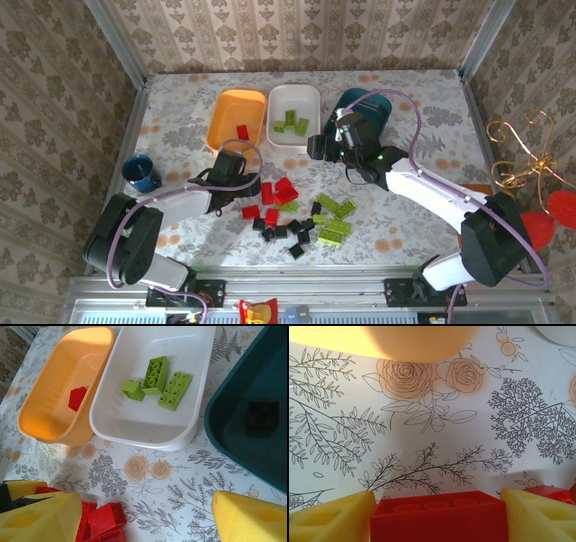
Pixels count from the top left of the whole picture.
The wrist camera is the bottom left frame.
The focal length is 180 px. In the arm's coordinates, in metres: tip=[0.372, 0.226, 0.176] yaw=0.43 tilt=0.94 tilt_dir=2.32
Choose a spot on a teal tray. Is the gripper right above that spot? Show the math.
Teal tray: at (233, 429)
Where the gripper would land: (194, 507)
Gap right in the picture: about 0.065 m
Gap up in the picture: about 0.096 m
Picture right, in the arm's axes = (cos(yaw), sin(yaw)) = (cos(0.43), sin(0.43)) = (0.909, 0.417)
Picture up, in the arm's axes = (-sin(yaw), cos(yaw)) = (-0.417, 0.909)
Move = gap right * picture right + gap up * picture up = 0.065 * (0.909, 0.417) + 0.096 * (-0.417, 0.909) = (0.019, 0.114) m
Goal = tip + move = (0.372, 0.226) + (0.019, 0.114) = (0.391, 0.340) m
Distance to move = sqrt(0.019^2 + 0.114^2) = 0.116 m
Lined up (within 0.02 m)? 0.116 >= 0.02, so no
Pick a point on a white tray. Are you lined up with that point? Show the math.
White tray: at (134, 424)
Where the gripper would land: (194, 507)
Gap right in the picture: about -0.083 m
Gap up in the picture: about 0.135 m
Picture right, in the arm's axes = (cos(yaw), sin(yaw)) = (cos(0.43), sin(0.43)) = (0.909, 0.417)
Picture up, in the arm's axes = (-sin(yaw), cos(yaw)) = (-0.417, 0.909)
Move = gap right * picture right + gap up * picture up = -0.083 * (0.909, 0.417) + 0.135 * (-0.417, 0.909) = (-0.132, 0.088) m
Goal = tip + move = (0.372, 0.226) + (-0.132, 0.088) = (0.240, 0.314) m
Distance to move = sqrt((-0.132)^2 + 0.088^2) = 0.159 m
Lined up (within 0.02 m)? 0.159 >= 0.02, so no
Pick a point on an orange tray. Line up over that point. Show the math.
Orange tray: at (40, 416)
Where the gripper would land: (194, 507)
Gap right in the picture: about -0.294 m
Gap up in the picture: about 0.188 m
Picture right, in the arm's axes = (cos(yaw), sin(yaw)) = (cos(0.43), sin(0.43)) = (0.909, 0.417)
Picture up, in the arm's axes = (-sin(yaw), cos(yaw)) = (-0.417, 0.909)
Move = gap right * picture right + gap up * picture up = -0.294 * (0.909, 0.417) + 0.188 * (-0.417, 0.909) = (-0.346, 0.048) m
Goal = tip + move = (0.372, 0.226) + (-0.346, 0.048) = (0.026, 0.274) m
Distance to move = sqrt((-0.346)^2 + 0.048^2) = 0.349 m
Lined up before moving (within 0.02 m)? 0.349 >= 0.02, so no
